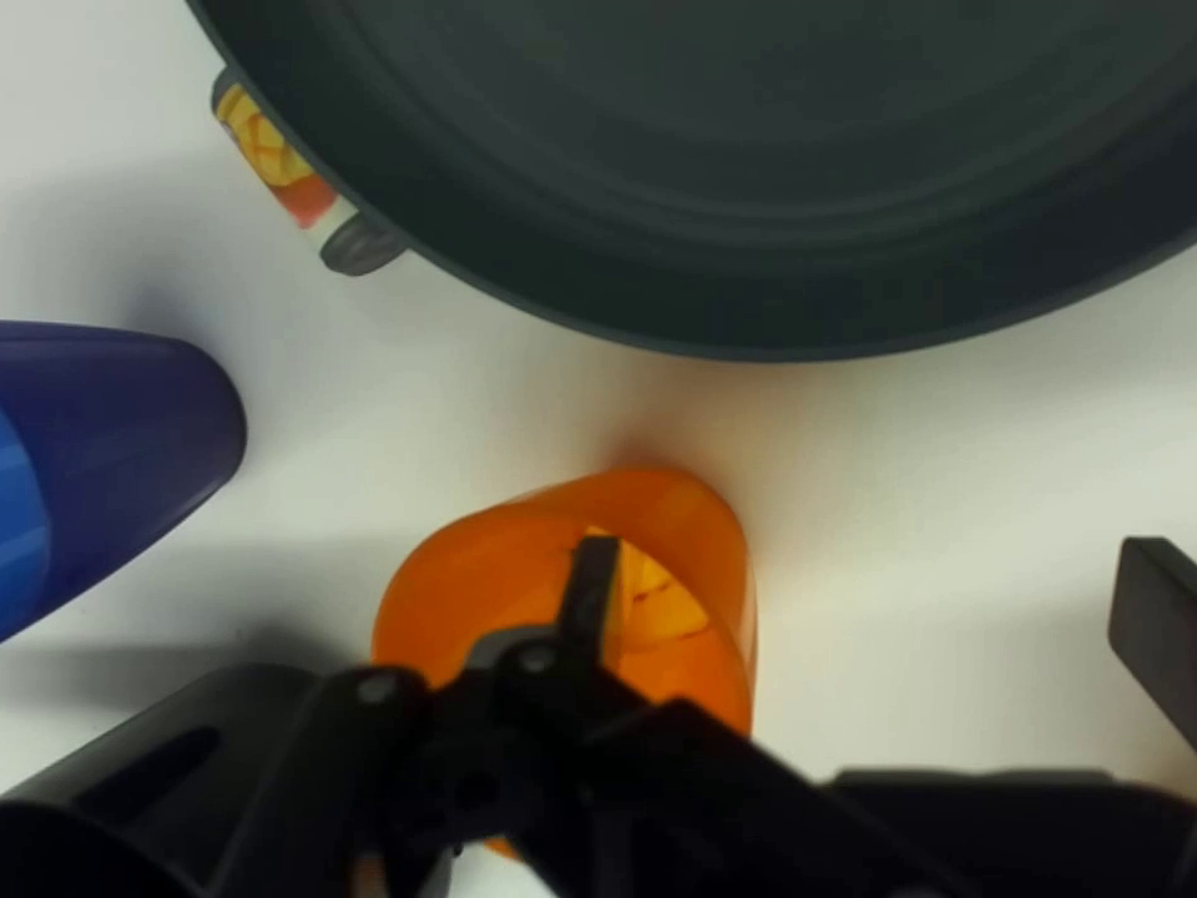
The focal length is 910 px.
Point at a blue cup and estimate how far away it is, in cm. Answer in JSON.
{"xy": [65, 428], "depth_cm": 20.5}
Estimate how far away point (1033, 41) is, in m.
0.179
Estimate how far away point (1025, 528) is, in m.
0.227
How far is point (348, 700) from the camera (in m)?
0.106
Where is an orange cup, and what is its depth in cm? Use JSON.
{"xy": [686, 553], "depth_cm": 18.4}
